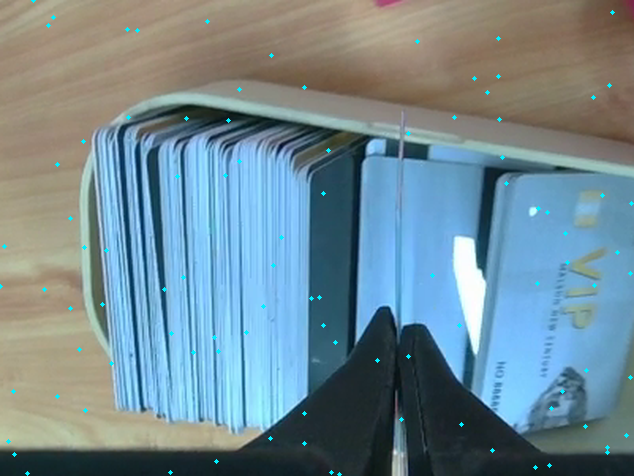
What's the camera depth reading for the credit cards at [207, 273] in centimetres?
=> 18.7 cm
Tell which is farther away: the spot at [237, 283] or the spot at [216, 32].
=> the spot at [216, 32]
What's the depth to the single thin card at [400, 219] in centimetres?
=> 18.9 cm
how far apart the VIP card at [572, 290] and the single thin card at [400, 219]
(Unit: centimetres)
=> 5.6 cm
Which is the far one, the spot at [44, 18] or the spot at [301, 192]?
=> the spot at [44, 18]
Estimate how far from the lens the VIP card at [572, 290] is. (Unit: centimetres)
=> 19.4 cm
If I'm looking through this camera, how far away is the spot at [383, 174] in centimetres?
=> 18.5 cm
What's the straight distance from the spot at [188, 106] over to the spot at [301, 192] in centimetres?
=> 4.7 cm
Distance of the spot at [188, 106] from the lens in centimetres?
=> 19.5 cm
